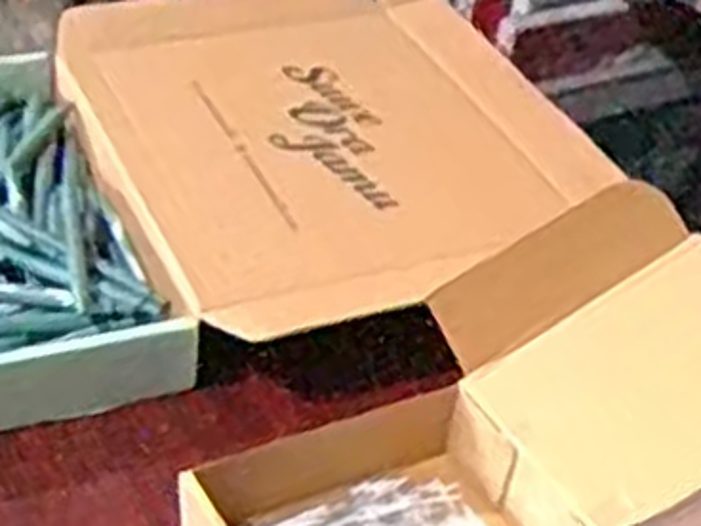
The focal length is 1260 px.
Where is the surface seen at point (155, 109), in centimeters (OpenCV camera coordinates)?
(-13.0, -10.1, 84.2)

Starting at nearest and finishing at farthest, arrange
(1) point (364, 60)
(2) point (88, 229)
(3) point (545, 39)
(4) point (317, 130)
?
(2) point (88, 229), (4) point (317, 130), (1) point (364, 60), (3) point (545, 39)

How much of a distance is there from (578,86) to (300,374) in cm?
60.9

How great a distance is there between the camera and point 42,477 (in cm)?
64.3

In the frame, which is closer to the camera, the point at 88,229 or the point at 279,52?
the point at 88,229

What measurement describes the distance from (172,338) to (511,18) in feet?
2.06

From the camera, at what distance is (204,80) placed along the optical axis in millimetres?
861

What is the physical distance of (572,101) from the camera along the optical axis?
1.20 meters

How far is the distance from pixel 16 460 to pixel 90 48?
338 millimetres

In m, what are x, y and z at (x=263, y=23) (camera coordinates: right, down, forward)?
(-0.062, -0.167, 0.905)

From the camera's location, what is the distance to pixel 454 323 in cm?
66.8

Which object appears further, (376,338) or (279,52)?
(279,52)

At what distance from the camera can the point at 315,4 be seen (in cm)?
93.3

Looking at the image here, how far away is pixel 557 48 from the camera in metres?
1.19

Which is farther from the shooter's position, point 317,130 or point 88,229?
point 317,130

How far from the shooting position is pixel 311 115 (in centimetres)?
82.6

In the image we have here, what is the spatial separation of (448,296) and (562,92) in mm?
586

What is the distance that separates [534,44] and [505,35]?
32 mm

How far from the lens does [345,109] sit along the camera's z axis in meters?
0.84

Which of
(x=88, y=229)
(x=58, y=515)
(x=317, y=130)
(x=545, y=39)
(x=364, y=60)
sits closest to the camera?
(x=58, y=515)

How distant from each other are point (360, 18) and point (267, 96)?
0.12 m

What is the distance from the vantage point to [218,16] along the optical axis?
908 mm

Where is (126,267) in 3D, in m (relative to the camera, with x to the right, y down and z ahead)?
(-0.130, 0.003, 0.730)
